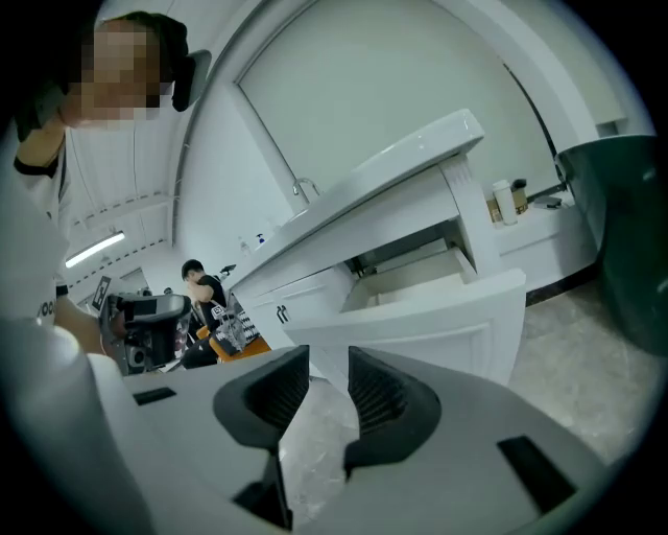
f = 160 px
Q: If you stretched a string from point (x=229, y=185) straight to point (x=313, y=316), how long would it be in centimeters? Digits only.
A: 130.8
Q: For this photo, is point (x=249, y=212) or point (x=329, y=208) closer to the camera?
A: point (x=329, y=208)
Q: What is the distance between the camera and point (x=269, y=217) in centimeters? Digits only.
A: 101.0
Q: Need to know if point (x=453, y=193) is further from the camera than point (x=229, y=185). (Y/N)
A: N
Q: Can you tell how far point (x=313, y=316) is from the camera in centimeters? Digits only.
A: 49.8
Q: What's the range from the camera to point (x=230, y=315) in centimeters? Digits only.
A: 101.4
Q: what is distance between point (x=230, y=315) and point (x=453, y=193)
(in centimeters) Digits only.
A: 132.2
